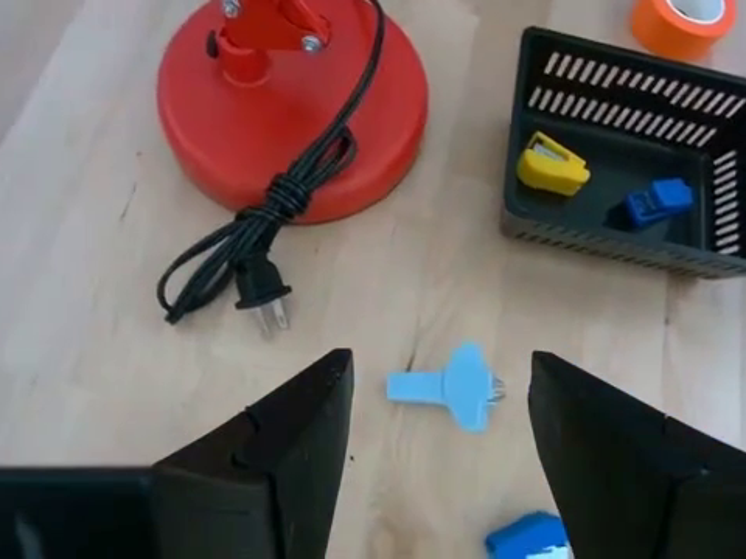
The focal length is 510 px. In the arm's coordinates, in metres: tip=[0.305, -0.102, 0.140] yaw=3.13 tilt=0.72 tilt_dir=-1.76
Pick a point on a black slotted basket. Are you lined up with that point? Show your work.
Black slotted basket: pixel (661, 118)
Where the gripper would land if it went straight down: (367, 427)
Gap right in the image ≈ 0.170 m
Gap up in the image ≈ 0.177 m
Image right, in the arm's axes = (cos(yaw), sin(yaw)) = (cos(3.13), sin(3.13)) = (-1.000, 0.012)
Image up, in the arm's axes = (-sin(yaw), cos(yaw)) = (-0.012, -1.000)
Move = gap right * image right + gap up * image up = 0.170 * (-1.000, 0.012) + 0.177 * (-0.012, -1.000) = (-0.172, -0.175) m
New position = tip + move = (0.305, -0.102) + (-0.172, -0.175) = (0.133, -0.277) m
Distance to move = sqrt((-0.172)^2 + (-0.175)^2) = 0.245 m
Lined up (within 0.02 m)? 0.245 >= 0.02, so no
